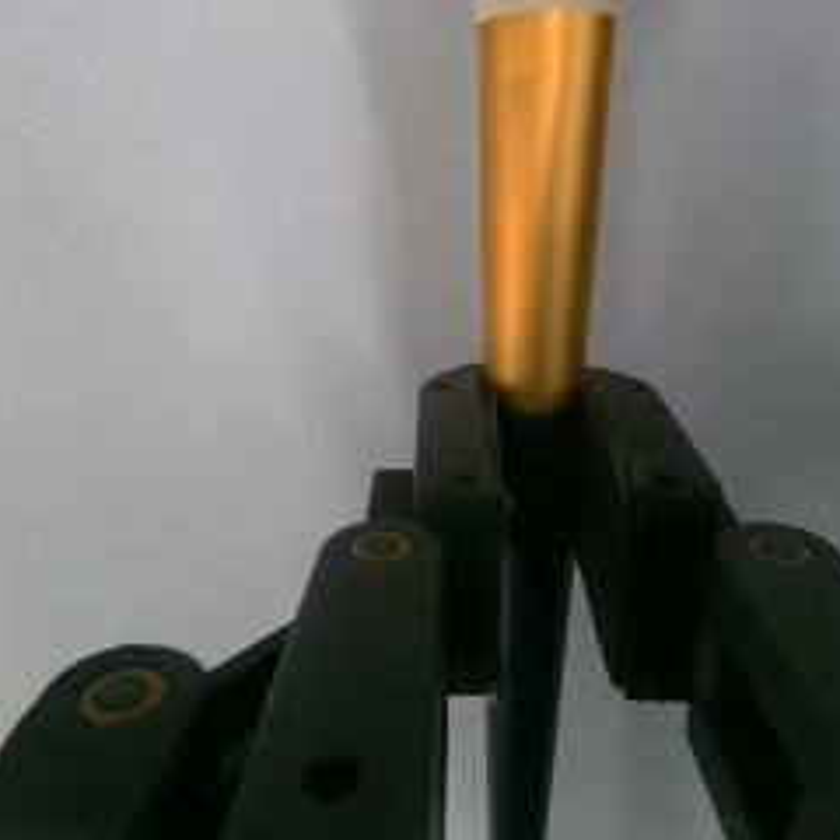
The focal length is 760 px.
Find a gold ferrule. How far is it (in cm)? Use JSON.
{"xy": [544, 47], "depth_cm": 7.8}
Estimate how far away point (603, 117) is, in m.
0.083
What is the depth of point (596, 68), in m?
0.080
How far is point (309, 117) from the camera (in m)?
0.115
